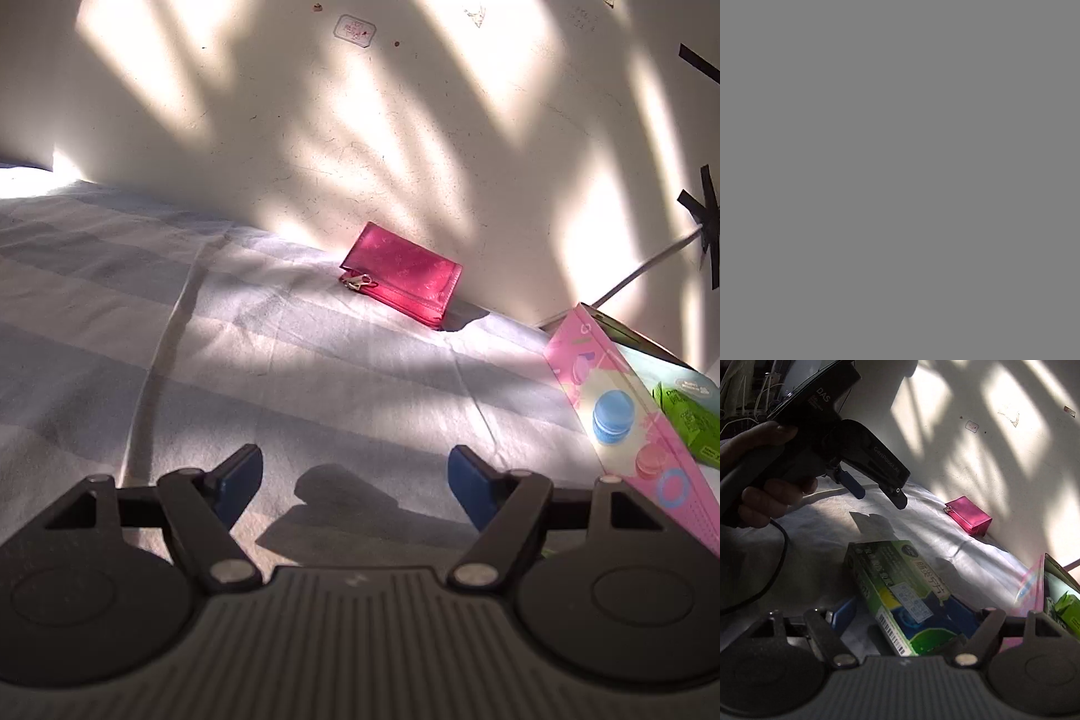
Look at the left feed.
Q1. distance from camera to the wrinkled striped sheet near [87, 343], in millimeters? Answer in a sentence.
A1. From the lens, the wrinkled striped sheet near [87, 343] is about 189 mm away.

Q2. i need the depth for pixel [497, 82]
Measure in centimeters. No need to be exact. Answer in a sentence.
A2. Relative to the camera, pixel [497, 82] sits at a depth of 30 cm.

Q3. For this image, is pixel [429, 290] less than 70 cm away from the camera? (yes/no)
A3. yes

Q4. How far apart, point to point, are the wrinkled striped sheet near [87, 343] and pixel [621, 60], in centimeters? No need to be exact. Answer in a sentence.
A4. In the real scene, the wrinkled striped sheet near [87, 343] and pixel [621, 60] are separated by 52 cm, point to point.

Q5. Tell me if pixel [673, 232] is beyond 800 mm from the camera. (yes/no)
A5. no

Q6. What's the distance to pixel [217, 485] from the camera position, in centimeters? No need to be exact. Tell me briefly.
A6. The camera is separated from pixel [217, 485] by 10 cm.

